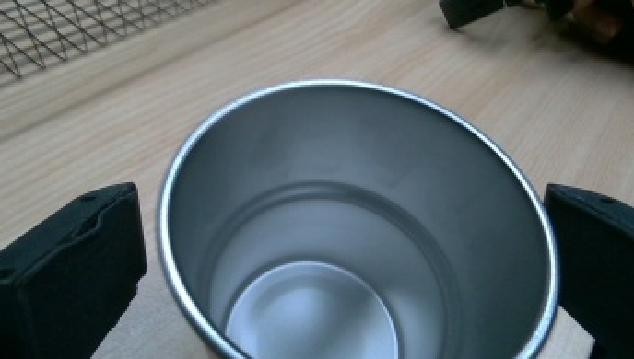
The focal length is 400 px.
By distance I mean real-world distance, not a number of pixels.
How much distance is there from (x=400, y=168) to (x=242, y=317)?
67mm

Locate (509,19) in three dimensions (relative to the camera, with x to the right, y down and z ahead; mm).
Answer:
(158, -132, 333)

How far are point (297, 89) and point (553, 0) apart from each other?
0.825 ft

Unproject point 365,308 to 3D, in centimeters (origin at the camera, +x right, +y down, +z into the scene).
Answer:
(1.4, 3.8, 12.0)

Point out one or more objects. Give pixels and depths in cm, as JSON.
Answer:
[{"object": "cup", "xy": [360, 249], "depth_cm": 11.7}]

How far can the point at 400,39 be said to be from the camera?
29.0 centimetres

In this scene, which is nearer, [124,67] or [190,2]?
[124,67]

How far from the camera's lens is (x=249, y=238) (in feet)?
0.39

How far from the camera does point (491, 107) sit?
25.1cm

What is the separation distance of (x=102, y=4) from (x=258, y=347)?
0.866 ft

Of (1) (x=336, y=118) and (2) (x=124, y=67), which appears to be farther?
(2) (x=124, y=67)

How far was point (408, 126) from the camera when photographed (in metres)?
0.11

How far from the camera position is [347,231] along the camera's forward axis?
115 mm

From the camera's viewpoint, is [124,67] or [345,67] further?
[345,67]

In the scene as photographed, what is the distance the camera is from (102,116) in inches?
7.95

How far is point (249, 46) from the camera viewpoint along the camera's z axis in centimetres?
26.0

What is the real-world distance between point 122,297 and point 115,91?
0.570ft

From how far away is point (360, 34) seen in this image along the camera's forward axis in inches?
11.34
